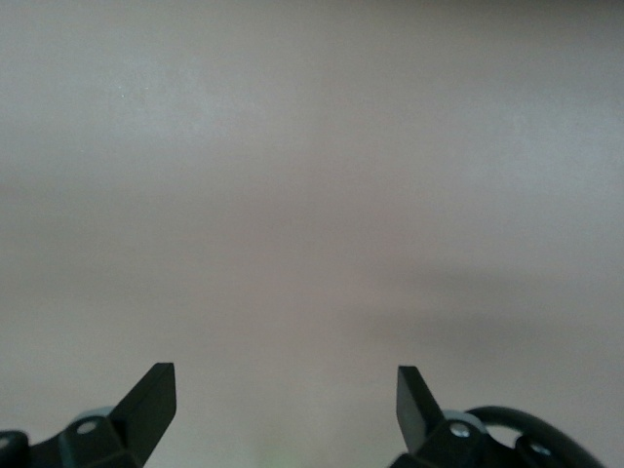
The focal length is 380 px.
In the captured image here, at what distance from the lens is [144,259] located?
0.606 metres

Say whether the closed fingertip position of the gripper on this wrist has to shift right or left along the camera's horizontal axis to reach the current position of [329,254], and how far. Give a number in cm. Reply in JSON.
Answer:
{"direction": "right", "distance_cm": 3.4}

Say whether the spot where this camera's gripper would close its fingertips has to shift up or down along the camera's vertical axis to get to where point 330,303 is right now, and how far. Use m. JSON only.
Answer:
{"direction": "down", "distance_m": 0.050}

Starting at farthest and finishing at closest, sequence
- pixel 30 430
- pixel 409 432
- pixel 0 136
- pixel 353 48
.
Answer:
pixel 30 430 > pixel 0 136 > pixel 353 48 > pixel 409 432

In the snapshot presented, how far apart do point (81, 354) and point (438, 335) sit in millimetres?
600

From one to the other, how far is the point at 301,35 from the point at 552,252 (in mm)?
501

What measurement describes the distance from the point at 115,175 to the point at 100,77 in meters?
0.145

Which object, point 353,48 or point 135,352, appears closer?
point 353,48

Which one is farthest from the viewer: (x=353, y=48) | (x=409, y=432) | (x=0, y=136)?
(x=0, y=136)

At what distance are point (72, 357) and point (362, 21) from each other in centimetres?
71.2

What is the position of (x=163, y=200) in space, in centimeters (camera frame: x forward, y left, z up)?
(59.0, 23.7, 5.5)

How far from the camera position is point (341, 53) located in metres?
0.544

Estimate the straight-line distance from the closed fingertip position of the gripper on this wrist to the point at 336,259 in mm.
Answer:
434

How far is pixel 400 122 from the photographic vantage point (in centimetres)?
55.8

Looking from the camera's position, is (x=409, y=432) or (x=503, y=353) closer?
(x=409, y=432)

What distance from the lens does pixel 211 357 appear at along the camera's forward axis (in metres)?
0.630

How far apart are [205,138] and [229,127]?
0.042 metres

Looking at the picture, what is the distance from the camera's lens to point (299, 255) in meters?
0.596

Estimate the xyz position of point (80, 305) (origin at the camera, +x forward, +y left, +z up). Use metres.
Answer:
(0.622, 0.389, -0.117)

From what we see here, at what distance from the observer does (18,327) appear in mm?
633

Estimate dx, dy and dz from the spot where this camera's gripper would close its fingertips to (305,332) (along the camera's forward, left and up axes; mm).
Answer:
(453, 4, -99)

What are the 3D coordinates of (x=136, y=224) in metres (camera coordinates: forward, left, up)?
(0.597, 0.284, 0.017)

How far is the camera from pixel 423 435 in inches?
4.51

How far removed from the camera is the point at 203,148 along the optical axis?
574mm

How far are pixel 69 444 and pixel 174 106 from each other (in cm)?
54.9

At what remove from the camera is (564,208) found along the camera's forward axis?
0.570m
